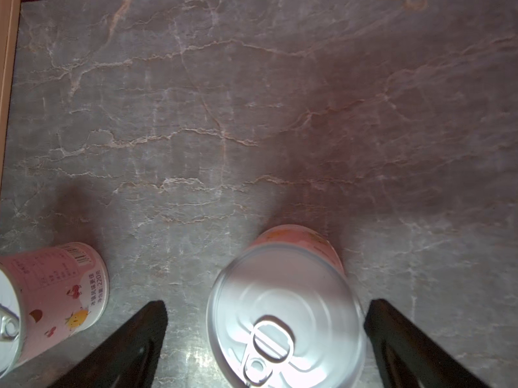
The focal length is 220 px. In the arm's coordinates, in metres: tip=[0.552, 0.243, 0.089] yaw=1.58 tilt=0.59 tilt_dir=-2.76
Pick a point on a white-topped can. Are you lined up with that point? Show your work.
White-topped can: pixel (287, 337)
Going straight down, the gripper lands at: (268, 305)
Gap right in the picture ≈ 0.009 m
Gap up in the picture ≈ -0.013 m
Picture right, in the arm's axes = (cos(yaw), sin(yaw)) = (cos(1.58), sin(1.58)) = (-0.009, 1.000)
Picture up, in the arm's axes = (-sin(yaw), cos(yaw)) = (-1.000, -0.009)
Move = gap right * picture right + gap up * picture up = 0.009 * (-0.009, 1.000) + (-0.013) * (-1.000, -0.009) = (0.013, 0.009) m
New position = tip + move = (0.552, 0.243) + (0.013, 0.009) = (0.565, 0.252) m
Distance to move = sqrt(0.013^2 + 0.009^2) = 0.016 m
Lined up (within 0.02 m)? 0.016 < 0.02, so yes
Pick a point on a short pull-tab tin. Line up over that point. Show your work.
Short pull-tab tin: pixel (259, 364)
Going straight down, the gripper lands at: (268, 305)
Gap right in the picture ≈ -0.005 m
Gap up in the picture ≈ -0.027 m
Picture right, in the arm's axes = (cos(yaw), sin(yaw)) = (cos(1.58), sin(1.58)) = (-0.009, 1.000)
Picture up, in the arm's axes = (-sin(yaw), cos(yaw)) = (-1.000, -0.009)
Move = gap right * picture right + gap up * picture up = -0.005 * (-0.009, 1.000) + (-0.027) * (-1.000, -0.009) = (0.027, -0.005) m
New position = tip + move = (0.552, 0.243) + (0.027, -0.005) = (0.579, 0.238) m
Distance to move = sqrt(0.027^2 + (-0.005)^2) = 0.027 m
Lined up before the move (within 0.02 m)? 0.027 >= 0.02, so no
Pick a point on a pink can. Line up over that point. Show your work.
Pink can: pixel (34, 296)
Going straight down, the gripper lands at: (268, 305)
Gap right in the picture ≈ -0.158 m
Gap up in the picture ≈ -0.012 m (measured parallel to the ground, though from here the point appears above the landing spot)
Picture right, in the arm's axes = (cos(yaw), sin(yaw)) = (cos(1.58), sin(1.58)) = (-0.009, 1.000)
Picture up, in the arm's axes = (-sin(yaw), cos(yaw)) = (-1.000, -0.009)
Move = gap right * picture right + gap up * picture up = -0.158 * (-0.009, 1.000) + (-0.012) * (-1.000, -0.009) = (0.013, -0.158) m
New position = tip + move = (0.552, 0.243) + (0.013, -0.158) = (0.565, 0.085) m
Distance to move = sqrt(0.013^2 + (-0.158)^2) = 0.159 m
Lined up before the move (within 0.02 m)? 0.159 >= 0.02, so no
